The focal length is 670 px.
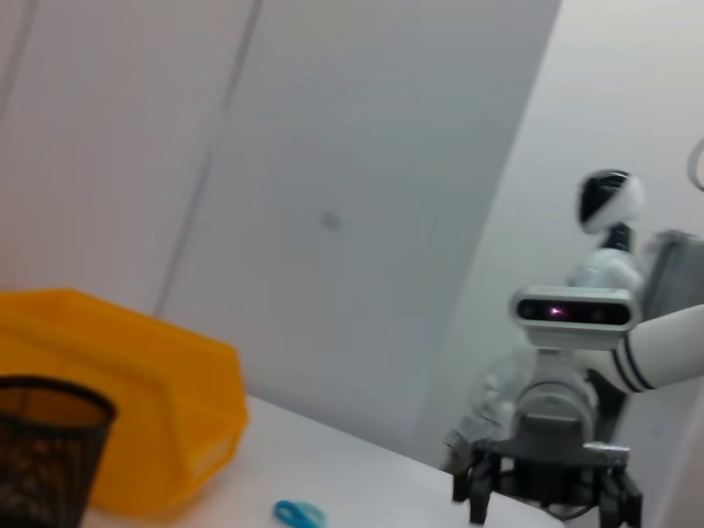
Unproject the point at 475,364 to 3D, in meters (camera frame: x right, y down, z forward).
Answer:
(0.481, 0.359, 2.461)

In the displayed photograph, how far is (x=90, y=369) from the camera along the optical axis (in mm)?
508

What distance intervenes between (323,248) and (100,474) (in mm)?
461

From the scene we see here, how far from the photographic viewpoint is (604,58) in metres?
2.382

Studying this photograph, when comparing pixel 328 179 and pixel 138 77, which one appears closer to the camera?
pixel 138 77

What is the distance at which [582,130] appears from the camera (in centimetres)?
238.9

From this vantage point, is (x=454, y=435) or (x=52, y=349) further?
(x=454, y=435)

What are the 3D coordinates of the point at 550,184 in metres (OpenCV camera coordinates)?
(0.735, -0.296, 2.403)

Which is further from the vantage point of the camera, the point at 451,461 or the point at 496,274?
the point at 496,274

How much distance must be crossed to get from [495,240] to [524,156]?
31.6 cm

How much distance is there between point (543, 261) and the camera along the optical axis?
2410 millimetres

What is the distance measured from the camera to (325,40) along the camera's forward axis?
898 millimetres

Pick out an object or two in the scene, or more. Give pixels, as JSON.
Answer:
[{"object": "yellow bin", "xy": [122, 397]}]

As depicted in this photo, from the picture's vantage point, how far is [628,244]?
79.96 inches

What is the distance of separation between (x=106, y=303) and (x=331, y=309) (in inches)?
13.32

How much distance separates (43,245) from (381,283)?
417 mm

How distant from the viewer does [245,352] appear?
0.920 metres

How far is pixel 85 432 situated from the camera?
1.305 feet
